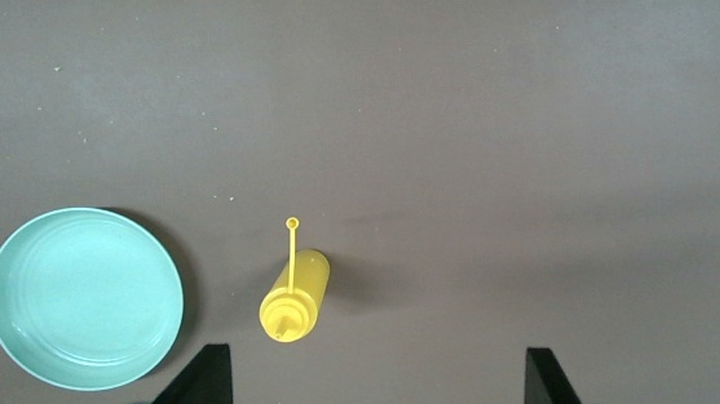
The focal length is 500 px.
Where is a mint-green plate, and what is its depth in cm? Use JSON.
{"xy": [91, 284], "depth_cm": 53.8}
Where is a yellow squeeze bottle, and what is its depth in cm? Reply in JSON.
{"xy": [288, 313], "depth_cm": 40.5}
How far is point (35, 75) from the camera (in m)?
0.519
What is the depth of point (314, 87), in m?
0.535
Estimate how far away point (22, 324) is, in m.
0.532
